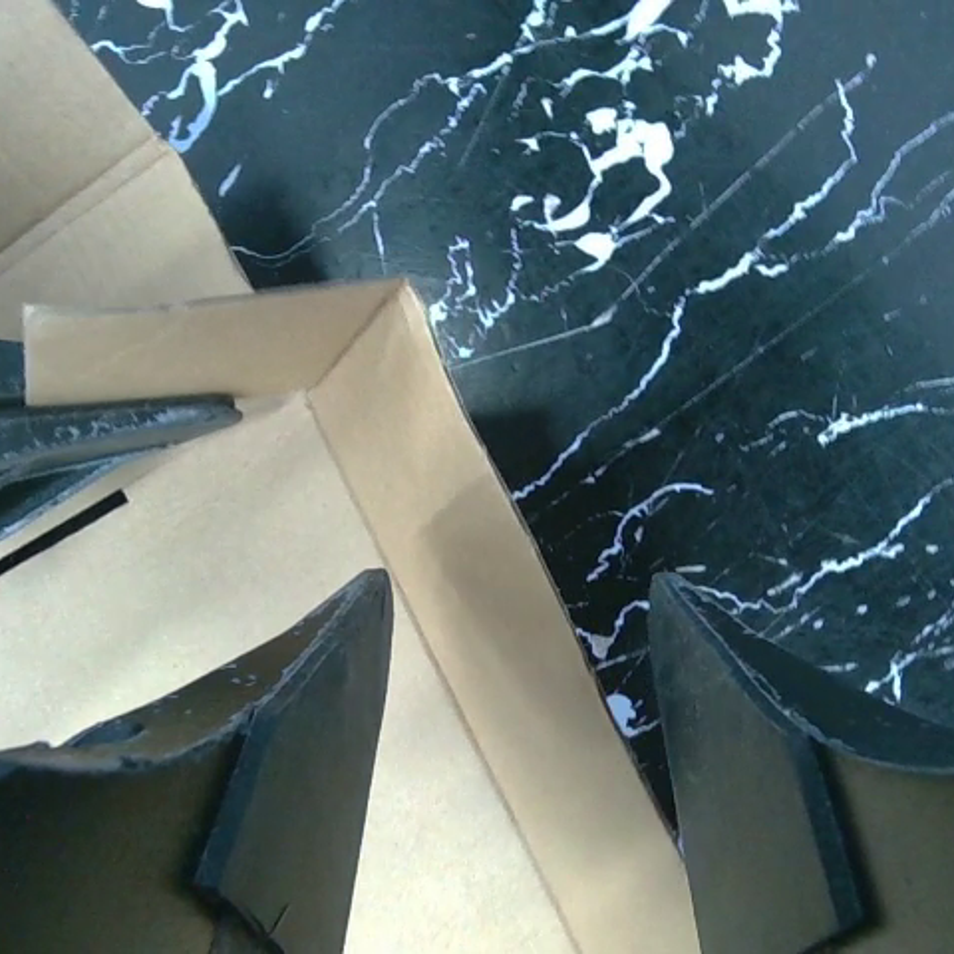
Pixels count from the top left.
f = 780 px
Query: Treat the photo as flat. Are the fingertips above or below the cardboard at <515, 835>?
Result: Above
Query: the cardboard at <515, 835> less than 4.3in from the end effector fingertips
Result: Yep
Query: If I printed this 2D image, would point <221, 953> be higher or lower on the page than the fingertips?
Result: Lower
